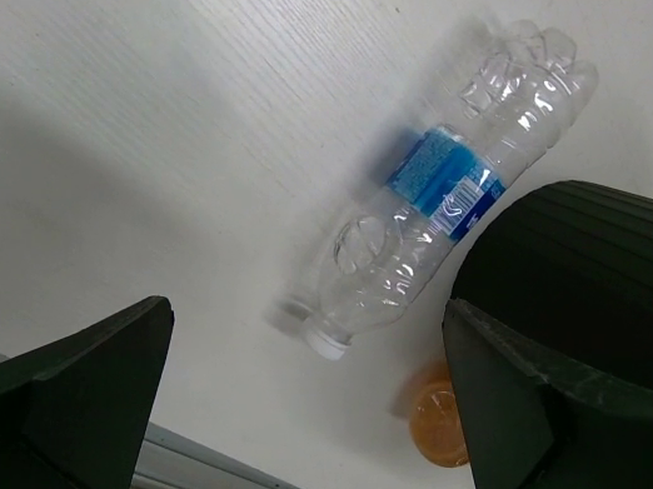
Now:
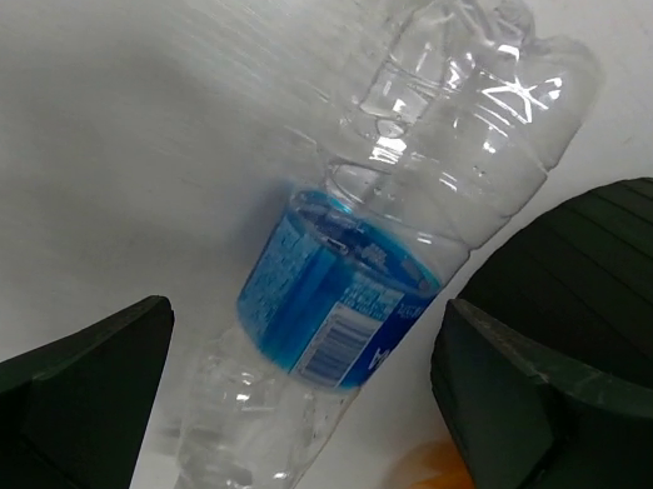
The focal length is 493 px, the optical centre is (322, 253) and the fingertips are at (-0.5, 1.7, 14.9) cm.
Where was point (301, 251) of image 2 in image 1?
[447, 147]
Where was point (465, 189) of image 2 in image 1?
[513, 144]
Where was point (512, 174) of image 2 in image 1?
[545, 131]
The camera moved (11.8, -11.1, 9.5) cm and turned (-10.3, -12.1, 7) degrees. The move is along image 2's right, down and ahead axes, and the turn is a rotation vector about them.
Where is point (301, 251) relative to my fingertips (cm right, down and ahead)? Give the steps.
Same point in image 1: (447, 147)
Lens distortion: small
Without the rotation = (447, 147) rotated by (10.3, 12.1, -7) degrees = (556, 12)
Shift in x = 556 − 301 = 255 px
Pixels from centre = 556 − 322 = 234 px
Depth = (focal length × move right − pixels from centre × move ahead) / shift = (493 × 11.8 − 234 × 9.5) / 255 = (5817.4 − 2223) / 255 = 3594.4 / 255 = 14.1 cm
Right of the camera = (x − centre x) × depth / focal length = (301 − 322) × 14.1 / 493 = -0.6 cm
Down from the camera = (y − centre y) × depth / focal length = (251 − 253) × 14.1 / 493 = -0.1 cm
From the fingertips = (right, down, depth) − fingertips = (-0.6, -0.1, 14.1) − (-0.5, 1.7, 14.9) = (-0.1, -1.8, -0.8) cm
Would the fingertips close on that exact spot? maybe
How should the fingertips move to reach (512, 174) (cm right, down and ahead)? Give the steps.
Same point in image 1: (545, 131)
Lens distortion: small
Without the rotation = (545, 131) rotated by (10.3, 12.1, -7) degrees = (683, -33)
Shift in y = -33 − 174 = -207 px
Pixels from centre = -33 − 253 = -286 px
Depth = (focal length × move down − pixels from centre × move ahead) / shift = (493 × (-11.1) − (-286) × 9.5) / (-207) = (-5472.3 − (-2717)) / (-207) = -2755.3 / (-207) = 13.3 cm
Right of the camera = (x − centre x) × depth / focal length = (512 − 322) × 13.3 / 493 = 5.1 cm
Down from the camera = (y − centre y) × depth / focal length = (174 − 253) × 13.3 / 493 = -2.1 cm
From the fingertips = (right, down, depth) − fingertips = (5.1, -2.1, 13.3) − (-0.5, 1.7, 14.9) = (5.6, -3.8, -1.6) cm
Would the fingertips close on that exact spot? no
